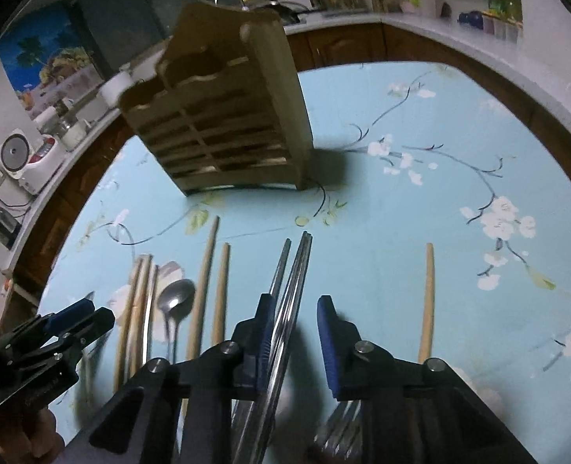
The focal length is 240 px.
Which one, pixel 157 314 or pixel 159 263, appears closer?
pixel 157 314

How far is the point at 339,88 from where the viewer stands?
11.57 inches

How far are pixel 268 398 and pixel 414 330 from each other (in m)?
0.087

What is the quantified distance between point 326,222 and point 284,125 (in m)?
0.074

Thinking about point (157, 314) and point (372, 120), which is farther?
point (372, 120)

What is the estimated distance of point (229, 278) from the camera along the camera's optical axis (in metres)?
0.163

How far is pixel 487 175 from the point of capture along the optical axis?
0.145m

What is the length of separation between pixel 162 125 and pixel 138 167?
0.236 m

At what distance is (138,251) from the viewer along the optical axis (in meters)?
0.216

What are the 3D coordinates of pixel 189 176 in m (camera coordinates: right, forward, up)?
(-0.092, 0.216, 0.054)

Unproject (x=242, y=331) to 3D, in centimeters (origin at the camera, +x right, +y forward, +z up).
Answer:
(-1.8, 9.3, -4.1)

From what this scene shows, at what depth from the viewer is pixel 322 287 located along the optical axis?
5.50 inches

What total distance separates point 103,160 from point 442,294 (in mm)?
1350

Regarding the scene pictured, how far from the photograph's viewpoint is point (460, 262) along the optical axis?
0.118 metres

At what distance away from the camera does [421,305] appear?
11.4 centimetres

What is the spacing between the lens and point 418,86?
0.256m

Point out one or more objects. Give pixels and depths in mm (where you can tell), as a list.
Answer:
- lone wooden chopstick (427, 303): 113 mm
- wooden utensil holder (225, 126): 159 mm
- fork (337, 429): 89 mm
- kettle (2, 220)
- rice cooker (25, 158)
